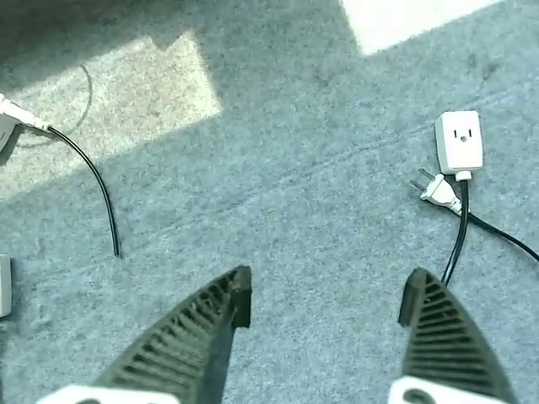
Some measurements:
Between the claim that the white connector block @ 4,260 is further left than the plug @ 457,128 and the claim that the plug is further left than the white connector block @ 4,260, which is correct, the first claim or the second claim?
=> The first claim
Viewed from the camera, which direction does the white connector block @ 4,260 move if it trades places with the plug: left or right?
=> Right
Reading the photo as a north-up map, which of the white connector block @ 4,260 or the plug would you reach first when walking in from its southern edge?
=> The white connector block
